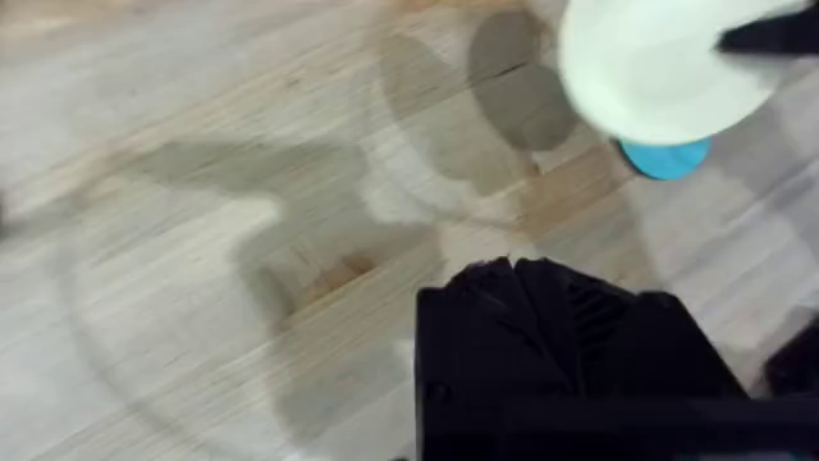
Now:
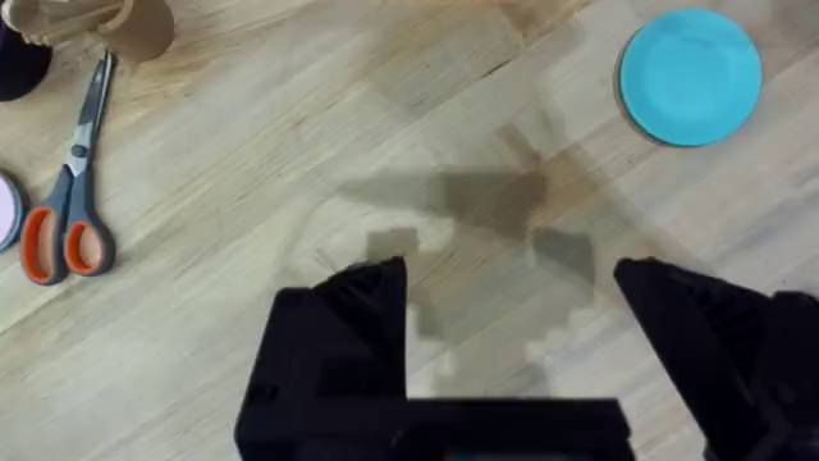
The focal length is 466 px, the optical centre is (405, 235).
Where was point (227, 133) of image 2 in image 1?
[194, 79]
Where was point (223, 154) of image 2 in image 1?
[185, 104]
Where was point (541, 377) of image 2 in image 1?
hidden
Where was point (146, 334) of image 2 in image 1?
[41, 337]
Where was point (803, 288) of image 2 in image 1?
[717, 311]
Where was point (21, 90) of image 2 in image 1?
out of view
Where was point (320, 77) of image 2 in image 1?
[324, 35]
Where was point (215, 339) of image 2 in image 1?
[150, 346]
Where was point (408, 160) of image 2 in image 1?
[414, 151]
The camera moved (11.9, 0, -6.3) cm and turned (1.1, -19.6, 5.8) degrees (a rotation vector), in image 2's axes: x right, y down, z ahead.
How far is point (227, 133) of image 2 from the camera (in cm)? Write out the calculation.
Match in image 1: (194, 79)
Lens distortion: small
Without the rotation = (194, 79) rotated by (-1.1, 19.6, -5.8) degrees = (354, 115)
Shift in x = 354 - 227 = 127 px
Pixels from centre = 354 - 405 = -51 px
Depth = (focal length * move right - pixels from centre * move ahead) / shift = (466 * 11.9 - (-51) * (-6.3)) / 127 = (5545.4 - 321.3) / 127 = 5224.1 / 127 = 41.1 cm
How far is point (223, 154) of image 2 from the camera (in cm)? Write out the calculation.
Match in image 1: (185, 104)
Lens distortion: small
Without the rotation = (185, 104) rotated by (-1.1, 19.6, -5.8) degrees = (349, 139)
Shift in x = 349 - 223 = 126 px
Pixels from centre = 349 - 405 = -56 px
Depth = (focal length * move right - pixels from centre * move ahead) / shift = (466 * 11.9 - (-56) * (-6.3)) / 126 = (5545.4 - 352.8) / 126 = 5192.6 / 126 = 41.2 cm
